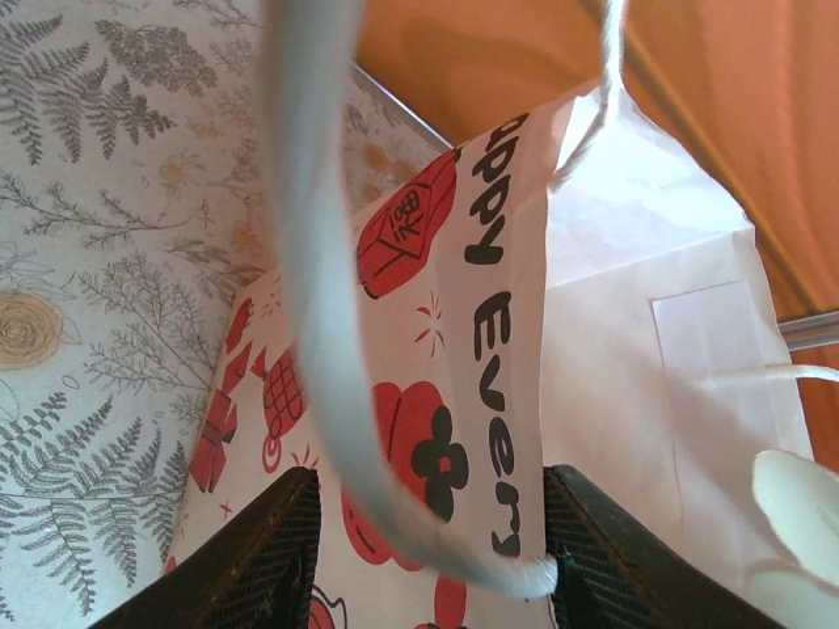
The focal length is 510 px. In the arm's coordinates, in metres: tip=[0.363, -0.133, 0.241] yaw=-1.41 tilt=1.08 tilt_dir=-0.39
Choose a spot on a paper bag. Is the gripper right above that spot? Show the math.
Paper bag: pixel (450, 249)
Spot straight below the gripper: (99, 509)
Offset right in the image ~ 0.026 m
Offset up in the image ~ 0.069 m
Image right, in the arm's axes = (cos(yaw), sin(yaw)) = (cos(-1.41), sin(-1.41)) = (0.160, -0.987)
Image up, in the arm's axes = (-sin(yaw), cos(yaw)) = (0.987, 0.160)
Move = offset right * image right + offset up * image up = 0.026 * (0.160, -0.987) + 0.069 * (0.987, 0.160) = (0.072, -0.015) m
New position = tip + move = (0.363, -0.133) + (0.072, -0.015) = (0.435, -0.148) m
Length of the move = sqrt(0.072**2 + (-0.015)**2) = 0.074 m
Lined up (within 0.02 m)? 0.074 >= 0.02, so no
